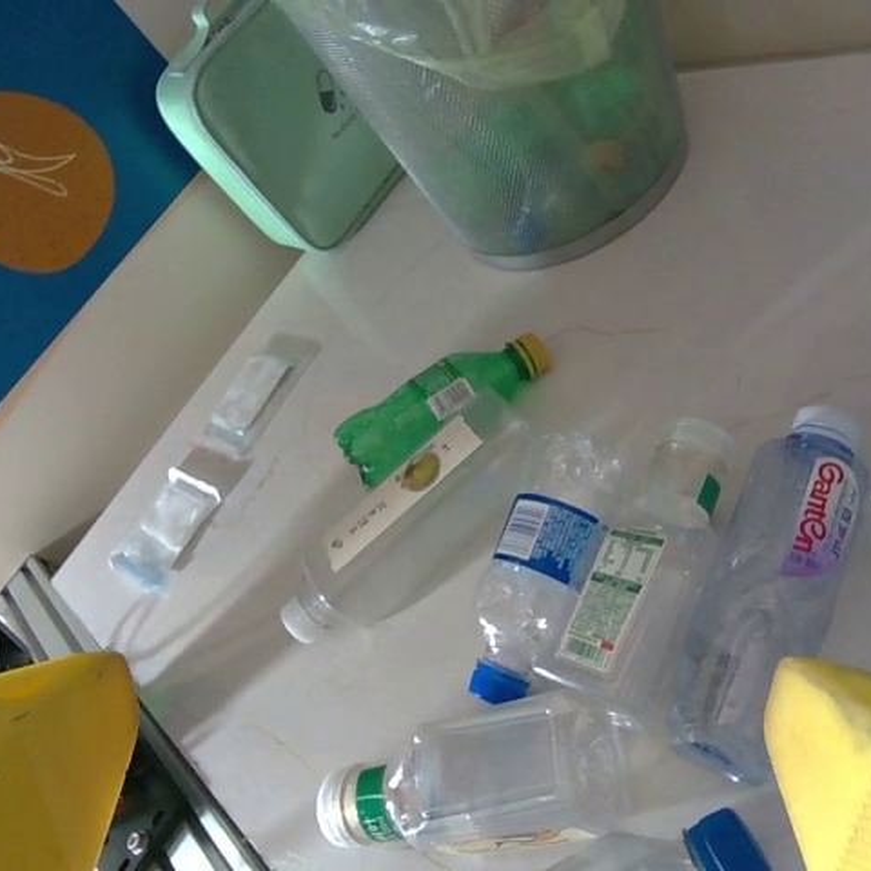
A tool is carried from the bottle seen at column 764, row 606 straight over to the yellow cap seen at column 530, row 349. Does it head right or left in the picture? Return JSON. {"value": "left"}
Which side of centre, left or right, is the only one the bottle seen at column 764, row 606 is present in? Return JSON. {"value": "right"}
Which of the yellow cap seen at column 530, row 349 or the bottle seen at column 764, row 606 would a ball rolled straight from the camera at constant speed hit first, if aimed at each in turn? Return JSON. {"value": "the bottle"}
If the blue cap seen at column 721, row 844 had been mistakenly moved to exactly where the yellow cap seen at column 530, row 349 is, which way would it need to go back in the image, right or left? Return JSON. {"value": "right"}
Rebuilding this photo as paper cutout layers, should the yellow cap seen at column 530, row 349 be placed behind the white cap seen at column 830, row 421? Return JSON. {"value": "yes"}
